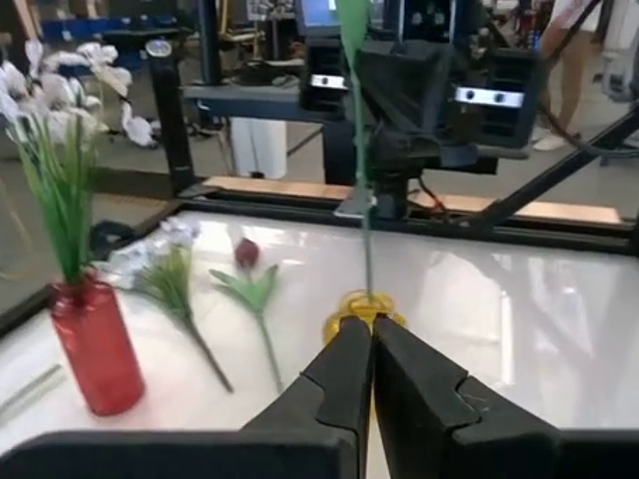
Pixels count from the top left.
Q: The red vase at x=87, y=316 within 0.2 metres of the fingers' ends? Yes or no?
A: no
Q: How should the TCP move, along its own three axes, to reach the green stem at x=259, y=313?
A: left 0.093 metres, down 0.185 metres, forward 0.374 metres
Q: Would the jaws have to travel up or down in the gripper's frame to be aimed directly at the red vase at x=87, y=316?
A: down
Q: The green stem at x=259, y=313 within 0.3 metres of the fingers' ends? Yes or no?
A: no
